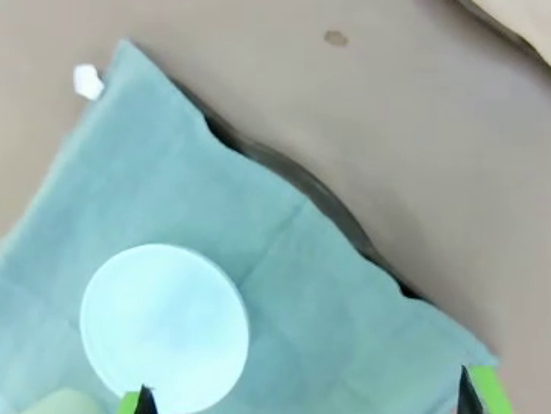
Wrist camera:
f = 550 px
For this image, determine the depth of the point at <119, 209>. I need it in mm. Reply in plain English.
The camera is 385 millimeters from the point at <119, 209>.

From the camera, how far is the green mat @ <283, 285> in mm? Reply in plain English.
374 millimeters from the camera.

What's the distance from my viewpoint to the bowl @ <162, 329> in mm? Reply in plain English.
351 millimeters.

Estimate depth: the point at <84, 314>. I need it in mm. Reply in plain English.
346 millimeters from the camera.

